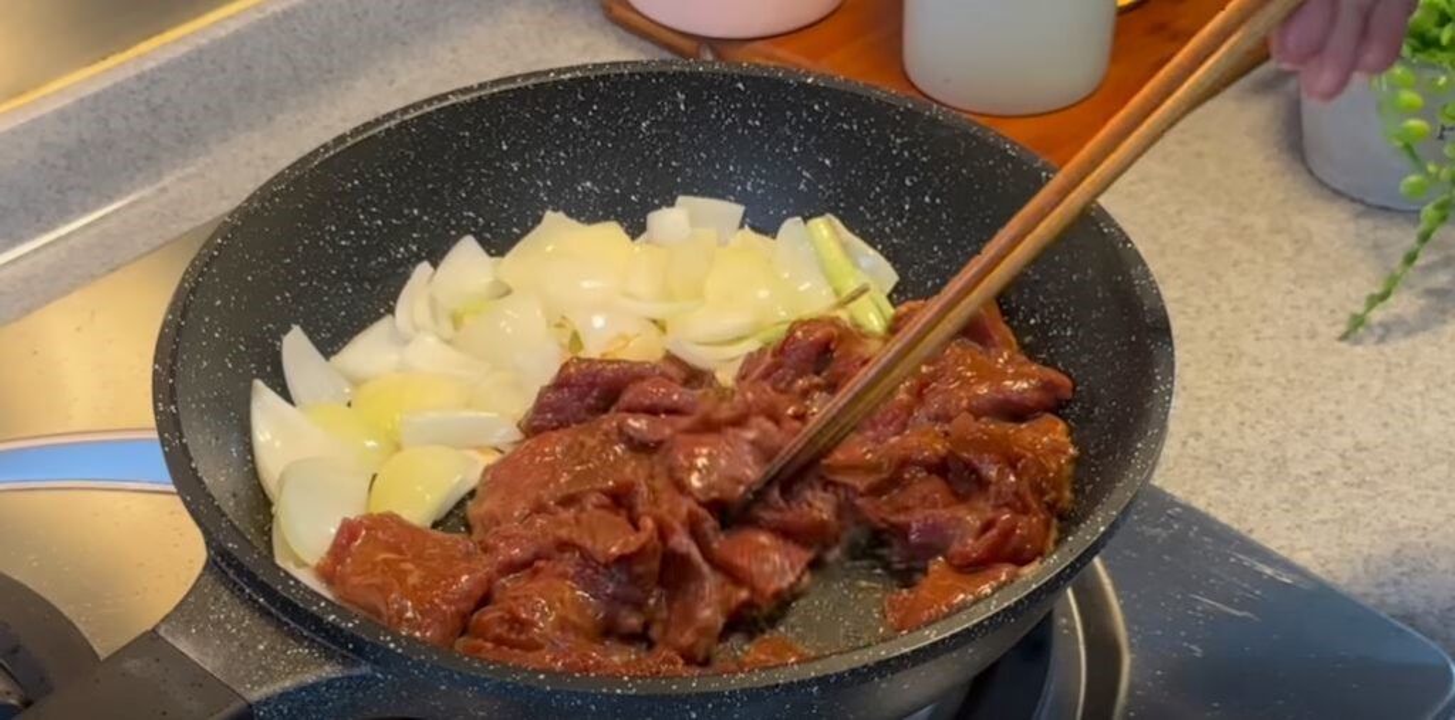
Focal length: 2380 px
Is the pan rim or the non-stick pan interior the nearer one? Use a full sentence.
Answer:
The nearer to the camera, of the pan rim and the non-stick pan interior, is the pan rim.
Estimate the distance between the camera and the sliced onion @ (459, 429). Tell me briefly.
Answer:
The sliced onion @ (459, 429) is at a depth of 69.8 cm.
So how far away from us is the raw red meat in this picture? Use a full sentence.
Answer:
Seen from the camera, the raw red meat lies at a depth of 65.5 cm.
How far apart, point to point, are the spot at pixel (573, 117) and the spot at pixel (674, 146)? Use a full sentence.
Answer:
From the spot at pixel (573, 117) to the spot at pixel (674, 146) it is 3.5 cm.
Can you tell me whether the spot at pixel (604, 560) or the spot at pixel (674, 146) is closer to the camera? Use a full sentence.
Answer:
Of the spot at pixel (674, 146) and the spot at pixel (604, 560), the one nearer the lens is the spot at pixel (604, 560).
How far into the scene is the spot at pixel (573, 117), counting from the camera? Use a full sentence.
Answer:
The photo places the spot at pixel (573, 117) at a depth of 75.2 cm.
In this photo, does the spot at pixel (1263, 311) lie less than 40 cm from the point the shot was taken from? Answer yes or no.
Answer:
No
how far the pan rim @ (525, 678) from the sliced onion @ (459, 429)
Use a full sentence.
Answer:
The sliced onion @ (459, 429) lies at a distance from the pan rim @ (525, 678) of about 16.0 cm.
